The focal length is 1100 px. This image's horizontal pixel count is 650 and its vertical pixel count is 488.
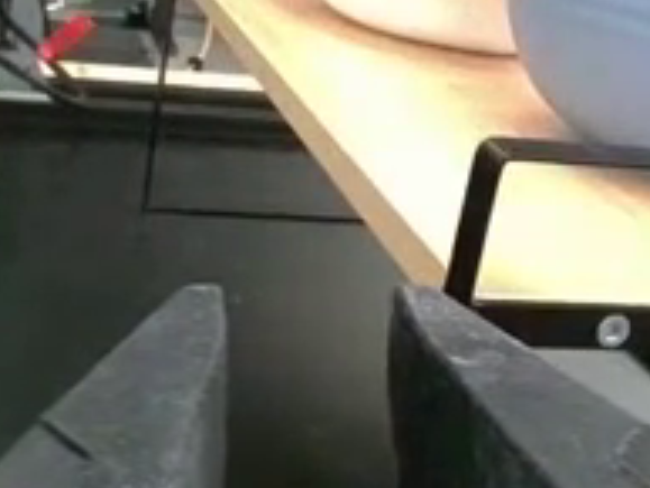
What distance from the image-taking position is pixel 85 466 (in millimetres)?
69

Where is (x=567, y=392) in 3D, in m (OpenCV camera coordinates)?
(0.018, 0.011, 0.084)

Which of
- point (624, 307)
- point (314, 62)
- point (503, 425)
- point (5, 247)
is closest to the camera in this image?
point (503, 425)

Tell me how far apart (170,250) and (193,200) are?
0.082 meters

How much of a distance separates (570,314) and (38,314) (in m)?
0.319

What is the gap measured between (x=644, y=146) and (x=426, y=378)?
23.6 cm

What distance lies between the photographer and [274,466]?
0.415 m

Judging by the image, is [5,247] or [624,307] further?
[5,247]

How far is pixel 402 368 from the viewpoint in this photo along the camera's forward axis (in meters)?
0.103

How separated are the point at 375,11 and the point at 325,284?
0.571ft

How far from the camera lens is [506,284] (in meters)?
0.226

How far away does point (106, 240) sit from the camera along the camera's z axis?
0.580 meters

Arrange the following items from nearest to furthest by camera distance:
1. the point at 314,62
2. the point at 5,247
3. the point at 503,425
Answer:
the point at 503,425 < the point at 314,62 < the point at 5,247

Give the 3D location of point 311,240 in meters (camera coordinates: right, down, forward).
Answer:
(-0.009, -0.003, 0.633)

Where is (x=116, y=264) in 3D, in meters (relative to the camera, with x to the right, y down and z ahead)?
(-0.108, 0.010, 0.556)

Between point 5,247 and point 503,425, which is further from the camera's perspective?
point 5,247

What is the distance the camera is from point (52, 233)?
0.577 m

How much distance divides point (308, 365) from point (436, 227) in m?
0.250

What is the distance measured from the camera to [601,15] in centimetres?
29.9

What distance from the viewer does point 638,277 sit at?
242 millimetres

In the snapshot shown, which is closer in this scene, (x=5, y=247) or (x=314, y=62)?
(x=314, y=62)

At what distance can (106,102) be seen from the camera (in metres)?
0.771

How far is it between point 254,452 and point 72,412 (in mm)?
352
